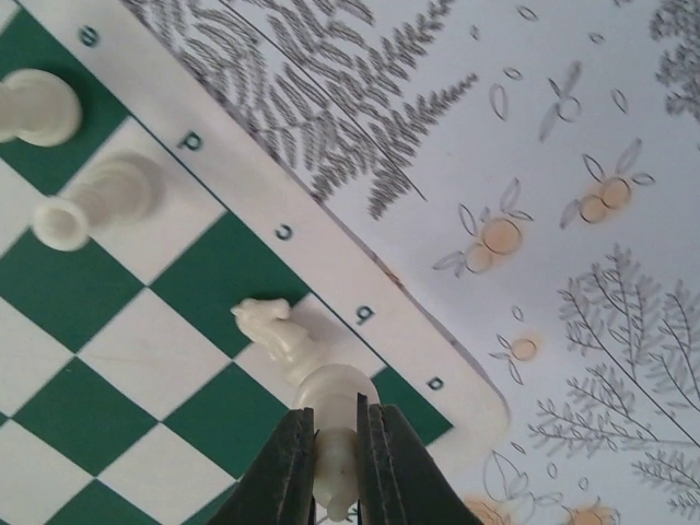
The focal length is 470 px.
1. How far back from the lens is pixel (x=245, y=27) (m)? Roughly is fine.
0.13 meters
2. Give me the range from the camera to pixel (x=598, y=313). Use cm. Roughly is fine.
16 centimeters
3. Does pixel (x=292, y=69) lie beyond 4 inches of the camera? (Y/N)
Y
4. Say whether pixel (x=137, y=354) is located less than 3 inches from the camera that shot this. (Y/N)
N
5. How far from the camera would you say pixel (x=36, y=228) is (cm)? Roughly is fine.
10 centimeters
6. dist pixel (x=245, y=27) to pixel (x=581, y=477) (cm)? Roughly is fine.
20 centimeters
